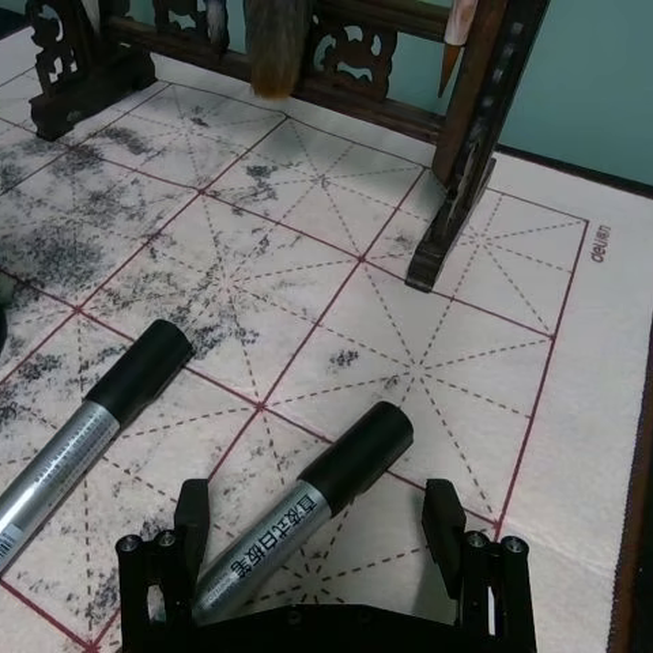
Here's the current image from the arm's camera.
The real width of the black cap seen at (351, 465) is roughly 19 mm.
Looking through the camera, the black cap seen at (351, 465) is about 188 mm away.
